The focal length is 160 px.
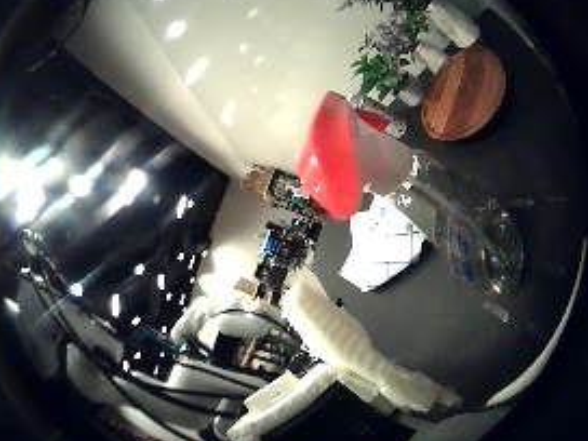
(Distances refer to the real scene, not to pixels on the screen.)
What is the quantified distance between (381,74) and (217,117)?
1750 millimetres

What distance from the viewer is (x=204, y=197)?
4.968 metres

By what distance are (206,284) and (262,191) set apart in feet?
16.089

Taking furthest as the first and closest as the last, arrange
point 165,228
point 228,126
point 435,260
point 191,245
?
point 191,245 > point 165,228 > point 228,126 > point 435,260

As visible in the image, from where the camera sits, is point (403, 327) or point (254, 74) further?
point (254, 74)

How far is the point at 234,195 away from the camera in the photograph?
20.028 ft

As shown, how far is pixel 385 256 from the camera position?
1.015ft

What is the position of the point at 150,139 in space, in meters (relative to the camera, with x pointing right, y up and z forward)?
(-2.931, 1.587, 2.381)

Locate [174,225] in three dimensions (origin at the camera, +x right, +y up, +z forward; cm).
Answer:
(-328.7, -20.4, 390.3)

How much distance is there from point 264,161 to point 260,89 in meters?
1.563

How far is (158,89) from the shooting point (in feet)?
4.485

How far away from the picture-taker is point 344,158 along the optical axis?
62 millimetres

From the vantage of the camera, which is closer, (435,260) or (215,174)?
(435,260)

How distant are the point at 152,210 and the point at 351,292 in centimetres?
431.6

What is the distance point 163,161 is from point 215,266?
4.142m

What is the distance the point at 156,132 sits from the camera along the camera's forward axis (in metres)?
2.476

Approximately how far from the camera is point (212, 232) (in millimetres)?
5902

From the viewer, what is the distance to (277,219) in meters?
5.949

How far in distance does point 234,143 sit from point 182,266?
15.479 feet

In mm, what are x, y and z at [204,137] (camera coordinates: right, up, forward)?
(-1727, 1573, 2667)

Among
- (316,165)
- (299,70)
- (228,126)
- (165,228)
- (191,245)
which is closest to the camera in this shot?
(316,165)

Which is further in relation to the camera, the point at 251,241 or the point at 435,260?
the point at 251,241

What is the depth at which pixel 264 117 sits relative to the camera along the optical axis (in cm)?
126.3
